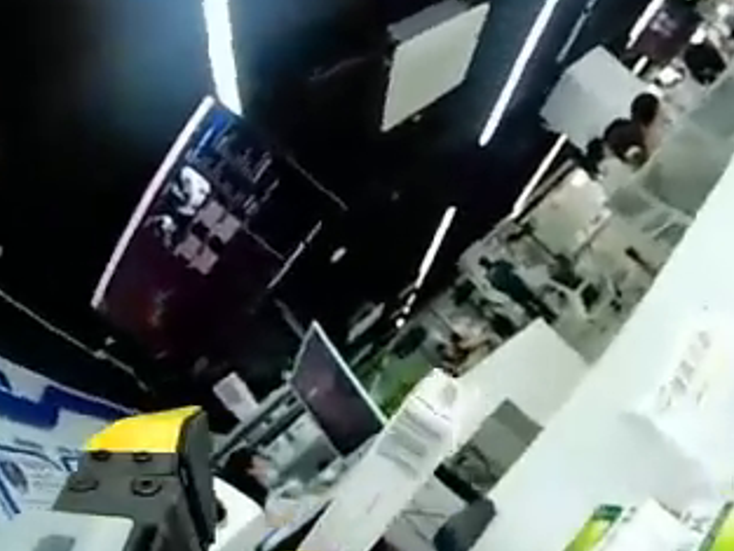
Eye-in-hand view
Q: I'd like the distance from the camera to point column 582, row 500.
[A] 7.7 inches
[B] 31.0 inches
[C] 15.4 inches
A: [C] 15.4 inches
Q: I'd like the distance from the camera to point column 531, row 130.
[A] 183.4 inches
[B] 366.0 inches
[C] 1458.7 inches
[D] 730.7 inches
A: [A] 183.4 inches
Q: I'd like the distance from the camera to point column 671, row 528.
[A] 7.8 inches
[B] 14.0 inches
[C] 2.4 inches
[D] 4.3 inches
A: [A] 7.8 inches
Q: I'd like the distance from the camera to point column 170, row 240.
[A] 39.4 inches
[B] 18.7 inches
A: [A] 39.4 inches
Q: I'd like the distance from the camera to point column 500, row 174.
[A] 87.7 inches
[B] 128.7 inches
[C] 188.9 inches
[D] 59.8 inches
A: [C] 188.9 inches
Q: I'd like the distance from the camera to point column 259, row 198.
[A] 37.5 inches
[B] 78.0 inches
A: [A] 37.5 inches
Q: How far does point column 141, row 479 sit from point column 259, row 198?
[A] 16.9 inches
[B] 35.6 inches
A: [B] 35.6 inches
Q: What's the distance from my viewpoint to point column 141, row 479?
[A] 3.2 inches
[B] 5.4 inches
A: [A] 3.2 inches
